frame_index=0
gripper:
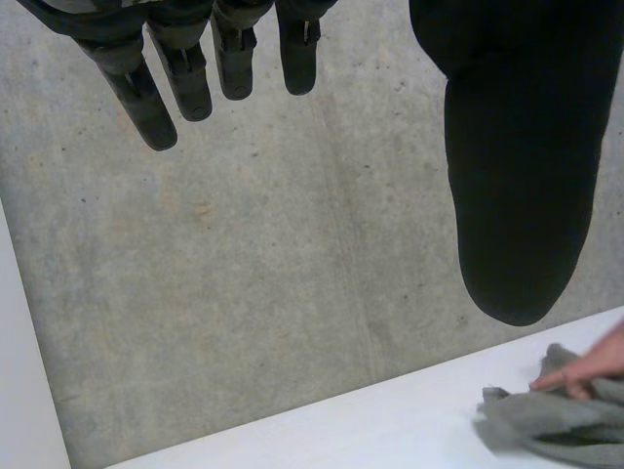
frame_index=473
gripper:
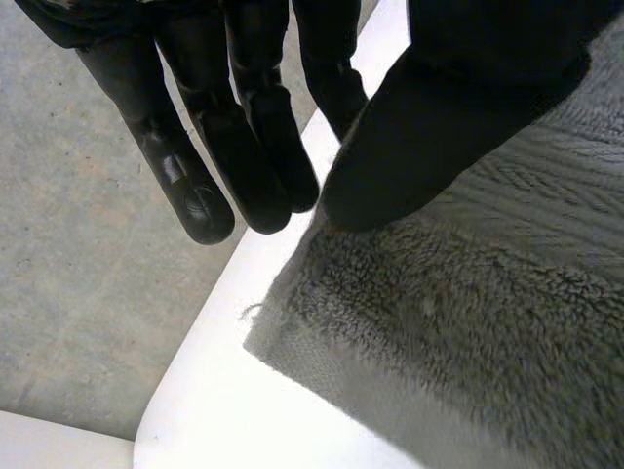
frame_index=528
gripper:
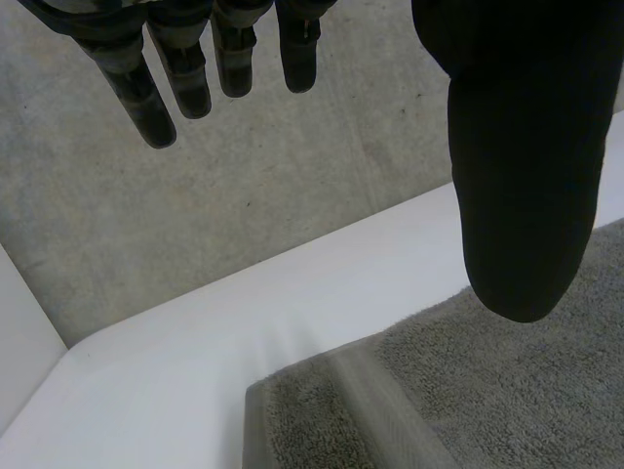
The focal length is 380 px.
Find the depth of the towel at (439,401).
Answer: 25.6 cm
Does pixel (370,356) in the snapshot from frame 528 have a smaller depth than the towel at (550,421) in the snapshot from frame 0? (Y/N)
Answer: Y
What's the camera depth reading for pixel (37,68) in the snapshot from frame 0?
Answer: 64.8 cm
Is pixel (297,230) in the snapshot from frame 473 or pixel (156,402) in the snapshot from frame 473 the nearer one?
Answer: pixel (297,230) in the snapshot from frame 473
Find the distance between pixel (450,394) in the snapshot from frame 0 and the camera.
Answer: 65.8 cm
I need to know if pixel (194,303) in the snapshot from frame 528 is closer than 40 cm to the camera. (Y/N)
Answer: N
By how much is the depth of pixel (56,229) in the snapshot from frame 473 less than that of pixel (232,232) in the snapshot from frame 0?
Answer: 27.9 cm
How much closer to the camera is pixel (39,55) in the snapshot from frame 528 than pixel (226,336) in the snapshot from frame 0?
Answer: 18.5 cm
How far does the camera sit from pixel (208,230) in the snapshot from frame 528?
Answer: 63.3 cm
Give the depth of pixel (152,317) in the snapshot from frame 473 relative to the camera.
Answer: 49.1 cm
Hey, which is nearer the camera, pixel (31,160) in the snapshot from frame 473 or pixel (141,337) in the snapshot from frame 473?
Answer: pixel (31,160) in the snapshot from frame 473
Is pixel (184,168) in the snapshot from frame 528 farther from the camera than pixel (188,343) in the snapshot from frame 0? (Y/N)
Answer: N
